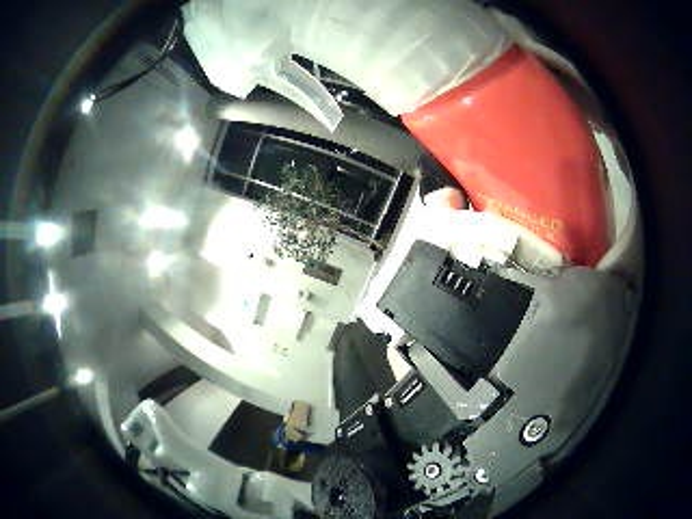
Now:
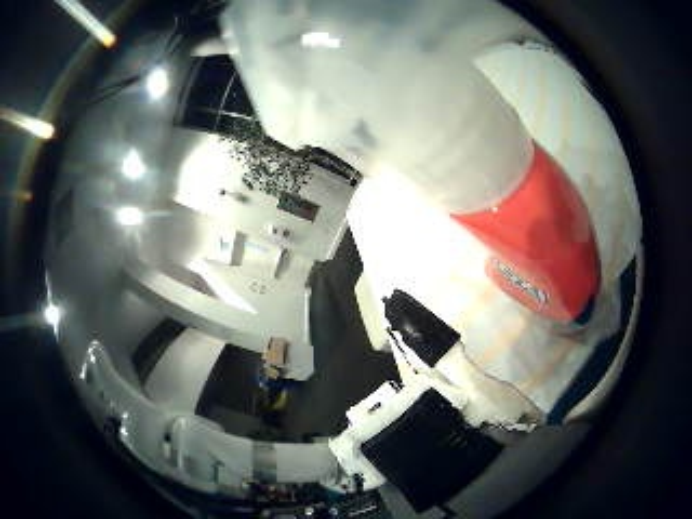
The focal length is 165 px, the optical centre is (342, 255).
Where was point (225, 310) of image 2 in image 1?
[244, 367]
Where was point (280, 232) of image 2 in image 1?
[304, 294]
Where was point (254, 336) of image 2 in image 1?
[272, 397]
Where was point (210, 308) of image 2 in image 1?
[228, 362]
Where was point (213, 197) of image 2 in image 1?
[239, 257]
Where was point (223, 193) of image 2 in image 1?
[251, 256]
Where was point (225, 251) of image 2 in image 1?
[249, 311]
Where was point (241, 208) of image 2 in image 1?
[267, 270]
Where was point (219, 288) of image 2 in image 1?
[239, 346]
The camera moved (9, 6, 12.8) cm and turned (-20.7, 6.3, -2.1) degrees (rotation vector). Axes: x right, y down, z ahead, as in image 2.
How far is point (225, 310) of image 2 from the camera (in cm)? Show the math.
Same point in image 1: (244, 367)
Lens distortion: too large to triangulate
Depth by eye: about 266.2 cm
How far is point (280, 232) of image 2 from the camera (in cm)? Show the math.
Same point in image 1: (304, 294)
Lens distortion: small
Corrected for the turn = (304, 294) rotated by (20.7, -6.3, 2.1) degrees = (285, 232)
Parallax in x = 285 - 280 = 5 px, too small to triangulate
Depth by eye: about 318.9 cm
